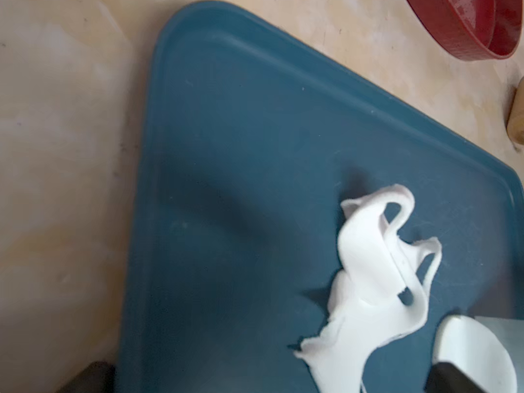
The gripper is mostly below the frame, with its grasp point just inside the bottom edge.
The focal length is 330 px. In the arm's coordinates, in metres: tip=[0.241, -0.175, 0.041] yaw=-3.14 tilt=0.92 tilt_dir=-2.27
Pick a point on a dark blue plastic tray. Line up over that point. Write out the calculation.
Dark blue plastic tray: pixel (274, 135)
Spot straight below the gripper: (220, 362)
Gap right in the picture ≈ 0.023 m
Gap up in the picture ≈ 0.082 m
Picture right, in the arm's axes = (cos(yaw), sin(yaw)) = (cos(-3.14), sin(-3.14)) = (-1.000, -0.002)
Picture up, in the arm's axes = (-sin(yaw), cos(yaw)) = (0.002, -1.000)
Move = gap right × picture right + gap up × picture up = 0.023 × (-1.000, -0.002) + 0.082 × (0.002, -1.000) = (-0.023, -0.082) m
Goal = tip + move = (0.241, -0.175) + (-0.023, -0.082) = (0.218, -0.257) m
Distance to move = √((-0.023)² + (-0.082)²) = 0.085 m
Lined up already (within 0.02 m)? 0.085 ≥ 0.02, so no
